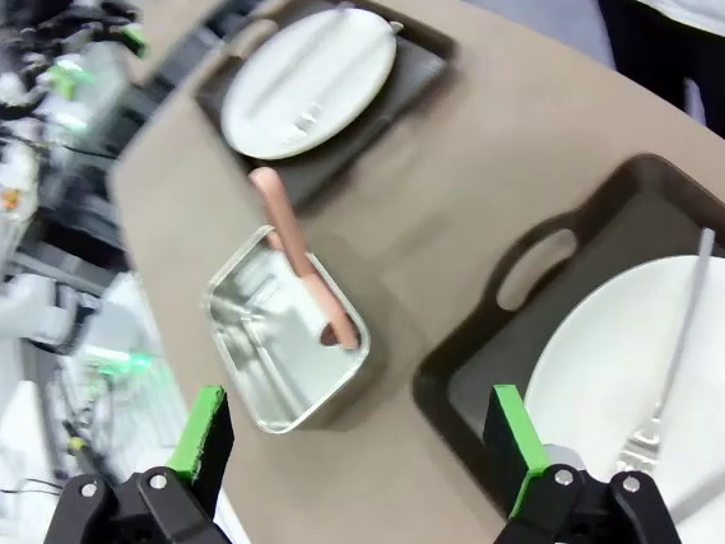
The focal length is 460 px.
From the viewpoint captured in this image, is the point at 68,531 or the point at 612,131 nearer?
the point at 68,531

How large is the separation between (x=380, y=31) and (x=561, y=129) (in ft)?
0.892

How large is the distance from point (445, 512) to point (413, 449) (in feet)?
0.197

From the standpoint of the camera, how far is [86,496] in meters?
0.080

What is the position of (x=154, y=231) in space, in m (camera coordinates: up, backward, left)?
(0.062, -0.650, 0.314)

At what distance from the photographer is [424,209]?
0.436 meters

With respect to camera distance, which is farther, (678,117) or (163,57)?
(163,57)

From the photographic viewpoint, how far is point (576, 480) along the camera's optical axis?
0.089 metres

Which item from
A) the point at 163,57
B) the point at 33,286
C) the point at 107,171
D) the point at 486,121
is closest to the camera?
the point at 486,121

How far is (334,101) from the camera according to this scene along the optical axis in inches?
20.59

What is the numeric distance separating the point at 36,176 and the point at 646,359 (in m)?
2.081

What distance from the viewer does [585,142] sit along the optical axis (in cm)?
37.8

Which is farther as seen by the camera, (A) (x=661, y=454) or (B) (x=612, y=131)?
(B) (x=612, y=131)

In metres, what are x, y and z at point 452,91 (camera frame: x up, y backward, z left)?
(0.197, -0.470, -0.098)

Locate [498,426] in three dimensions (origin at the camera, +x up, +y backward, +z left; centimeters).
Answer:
(-4.4, -12.2, -3.8)

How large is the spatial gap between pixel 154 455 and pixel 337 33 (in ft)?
2.396

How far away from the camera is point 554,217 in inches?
13.36

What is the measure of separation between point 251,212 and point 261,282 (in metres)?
0.114

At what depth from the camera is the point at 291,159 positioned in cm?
54.4

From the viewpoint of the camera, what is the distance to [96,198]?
171.2 cm

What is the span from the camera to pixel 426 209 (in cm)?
43.5

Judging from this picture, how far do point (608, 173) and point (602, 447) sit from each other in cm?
22.9

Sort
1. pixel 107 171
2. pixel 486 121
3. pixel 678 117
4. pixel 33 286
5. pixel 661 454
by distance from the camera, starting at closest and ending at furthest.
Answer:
pixel 661 454
pixel 678 117
pixel 486 121
pixel 33 286
pixel 107 171
